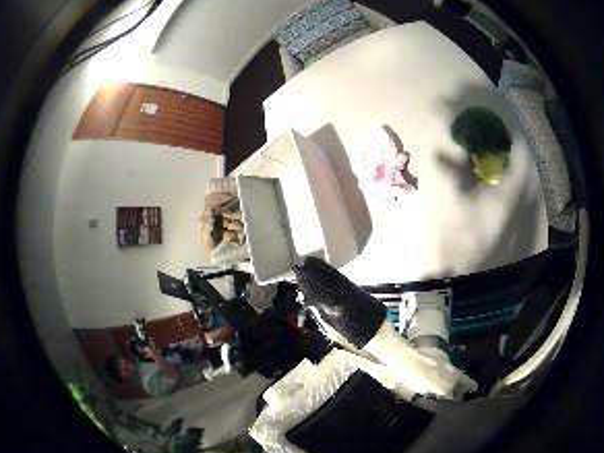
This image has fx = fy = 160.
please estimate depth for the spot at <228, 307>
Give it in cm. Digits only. 85.5
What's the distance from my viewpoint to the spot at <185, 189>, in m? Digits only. 2.150
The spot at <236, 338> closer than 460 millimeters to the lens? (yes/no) no
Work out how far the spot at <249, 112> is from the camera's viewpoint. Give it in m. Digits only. 2.097
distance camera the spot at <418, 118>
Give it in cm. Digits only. 26.3
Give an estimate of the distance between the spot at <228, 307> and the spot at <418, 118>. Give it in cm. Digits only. 122.3
